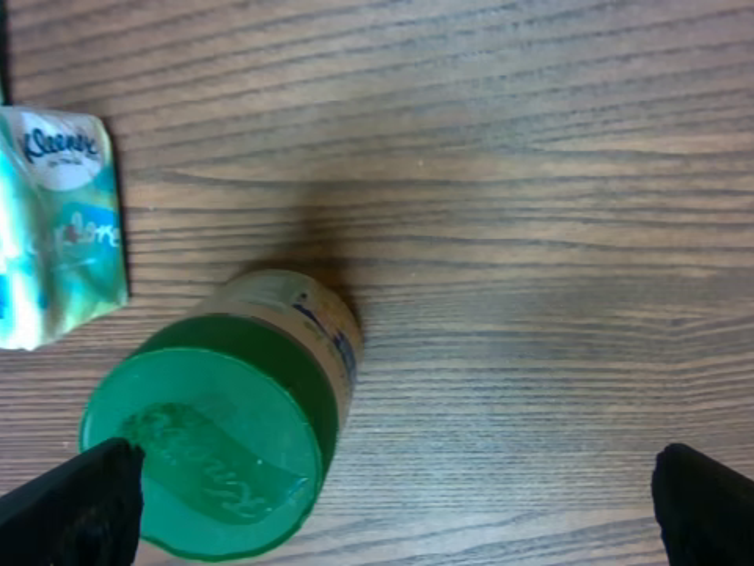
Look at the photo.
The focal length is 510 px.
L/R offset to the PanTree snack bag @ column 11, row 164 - left 4.7 inches
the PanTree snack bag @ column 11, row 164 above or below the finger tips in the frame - above
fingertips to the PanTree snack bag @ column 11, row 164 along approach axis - 3.1 inches
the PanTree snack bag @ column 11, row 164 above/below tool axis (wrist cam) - up 1.6 inches
